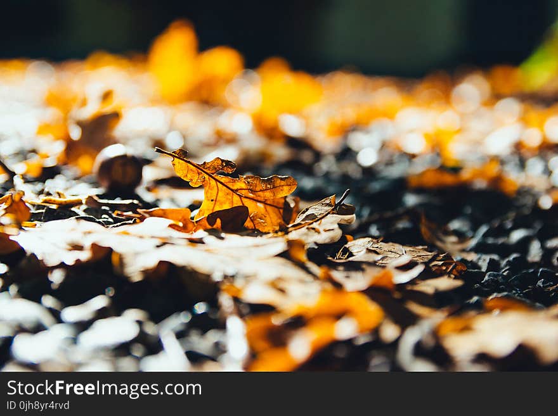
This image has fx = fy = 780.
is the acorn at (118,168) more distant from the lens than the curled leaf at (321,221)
Yes

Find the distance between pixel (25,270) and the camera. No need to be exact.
33 cm

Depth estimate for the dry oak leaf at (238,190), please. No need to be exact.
37 cm

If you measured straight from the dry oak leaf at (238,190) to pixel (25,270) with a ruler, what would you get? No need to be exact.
10 cm

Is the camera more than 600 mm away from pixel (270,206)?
No

